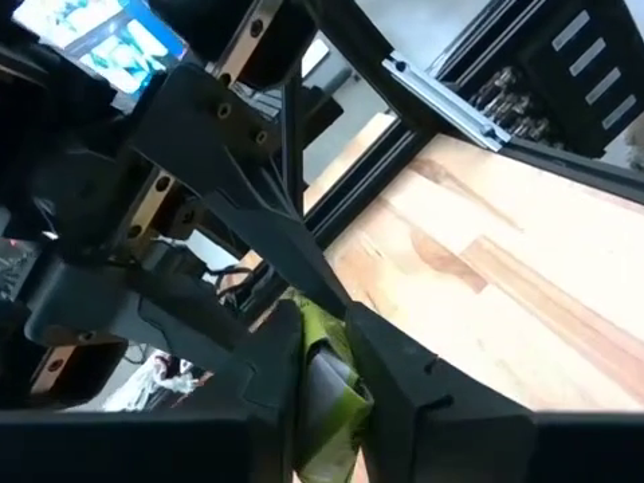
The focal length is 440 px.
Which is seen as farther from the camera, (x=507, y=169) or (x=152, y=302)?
(x=507, y=169)

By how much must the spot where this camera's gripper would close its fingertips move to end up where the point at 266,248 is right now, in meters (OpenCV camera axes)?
(-0.018, -0.018, 0.025)

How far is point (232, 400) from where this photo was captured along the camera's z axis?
0.06 m

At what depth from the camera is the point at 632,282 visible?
272mm

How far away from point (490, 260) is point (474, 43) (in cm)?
30.1

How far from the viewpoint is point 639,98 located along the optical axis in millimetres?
567

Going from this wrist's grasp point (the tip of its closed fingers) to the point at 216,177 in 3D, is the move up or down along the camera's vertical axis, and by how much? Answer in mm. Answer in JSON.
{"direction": "up", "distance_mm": 40}

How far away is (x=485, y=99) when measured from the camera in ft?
1.72

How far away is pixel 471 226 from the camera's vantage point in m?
0.39

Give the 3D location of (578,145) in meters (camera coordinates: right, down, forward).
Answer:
(0.321, -0.120, 0.574)

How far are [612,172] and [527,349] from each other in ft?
0.47

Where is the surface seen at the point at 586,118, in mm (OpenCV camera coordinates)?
(324, -151, 563)

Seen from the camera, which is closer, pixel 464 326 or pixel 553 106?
pixel 464 326

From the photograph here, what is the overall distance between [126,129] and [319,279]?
0.07 meters

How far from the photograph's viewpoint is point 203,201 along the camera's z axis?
13.2 cm

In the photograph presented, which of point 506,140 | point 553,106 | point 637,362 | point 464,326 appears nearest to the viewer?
point 637,362

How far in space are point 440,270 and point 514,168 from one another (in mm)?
113

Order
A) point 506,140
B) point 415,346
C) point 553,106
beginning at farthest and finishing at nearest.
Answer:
point 553,106, point 506,140, point 415,346

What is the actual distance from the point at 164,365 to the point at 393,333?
551 millimetres

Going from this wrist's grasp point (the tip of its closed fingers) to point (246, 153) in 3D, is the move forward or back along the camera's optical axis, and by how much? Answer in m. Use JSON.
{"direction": "forward", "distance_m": 0.038}

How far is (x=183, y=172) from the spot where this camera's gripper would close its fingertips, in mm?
61

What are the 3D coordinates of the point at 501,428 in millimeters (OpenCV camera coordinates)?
(17, 18, 42)

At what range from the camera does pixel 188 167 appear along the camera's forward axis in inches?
5.05

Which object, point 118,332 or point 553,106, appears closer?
point 118,332

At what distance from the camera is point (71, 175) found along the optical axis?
117 mm

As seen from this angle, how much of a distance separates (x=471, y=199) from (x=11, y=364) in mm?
374

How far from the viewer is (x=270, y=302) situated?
0.54 m
